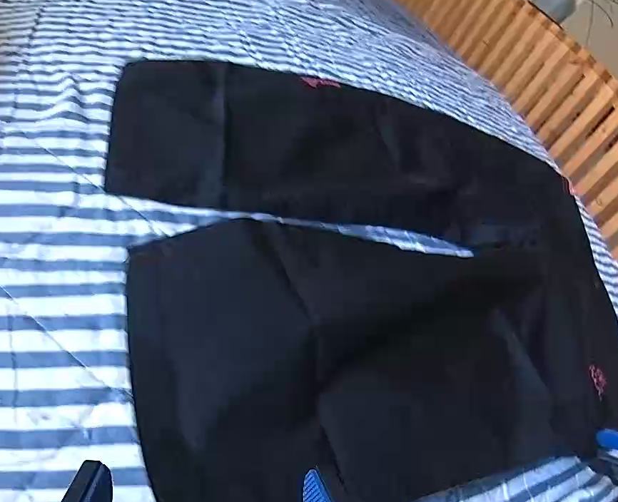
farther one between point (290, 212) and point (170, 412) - point (290, 212)
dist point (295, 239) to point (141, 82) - 8.4 inches
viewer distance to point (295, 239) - 12.8 inches
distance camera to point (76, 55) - 14.7 inches
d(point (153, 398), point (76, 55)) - 14.2 inches
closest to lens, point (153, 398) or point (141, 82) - point (153, 398)
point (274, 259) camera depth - 12.0 inches
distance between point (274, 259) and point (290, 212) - 2.2 inches
